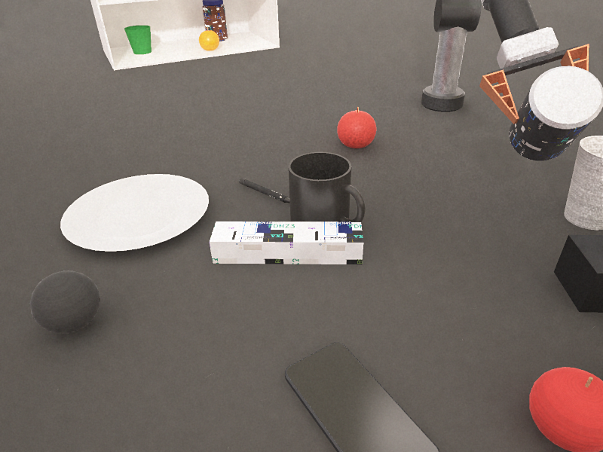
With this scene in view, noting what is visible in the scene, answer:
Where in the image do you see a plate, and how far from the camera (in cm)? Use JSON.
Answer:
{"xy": [134, 212], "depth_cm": 67.8}

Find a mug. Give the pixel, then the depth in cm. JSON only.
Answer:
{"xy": [322, 193], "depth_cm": 58.2}

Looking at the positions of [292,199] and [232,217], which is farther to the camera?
[232,217]

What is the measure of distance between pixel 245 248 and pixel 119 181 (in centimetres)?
30.6

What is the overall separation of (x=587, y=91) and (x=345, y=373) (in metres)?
0.392

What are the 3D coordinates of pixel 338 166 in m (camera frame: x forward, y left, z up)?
(0.639, -0.054, 0.085)

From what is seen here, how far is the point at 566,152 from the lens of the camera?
0.825m

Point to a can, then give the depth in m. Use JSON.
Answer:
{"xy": [555, 112], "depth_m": 0.480}

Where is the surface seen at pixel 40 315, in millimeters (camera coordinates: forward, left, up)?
(449, 264, -90)

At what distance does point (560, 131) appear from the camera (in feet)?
1.594

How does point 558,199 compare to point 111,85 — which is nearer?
point 558,199

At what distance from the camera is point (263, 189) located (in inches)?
28.26

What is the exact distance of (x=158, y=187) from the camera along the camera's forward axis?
2.396 feet

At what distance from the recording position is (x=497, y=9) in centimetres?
56.4

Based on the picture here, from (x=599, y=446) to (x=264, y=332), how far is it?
0.307 m

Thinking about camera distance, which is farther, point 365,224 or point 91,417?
point 365,224

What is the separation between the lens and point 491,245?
599 millimetres

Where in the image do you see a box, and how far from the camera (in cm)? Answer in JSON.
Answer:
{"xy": [286, 242], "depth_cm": 55.6}

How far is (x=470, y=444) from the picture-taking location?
377 millimetres

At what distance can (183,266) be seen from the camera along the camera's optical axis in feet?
1.894

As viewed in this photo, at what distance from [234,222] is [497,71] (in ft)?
1.249
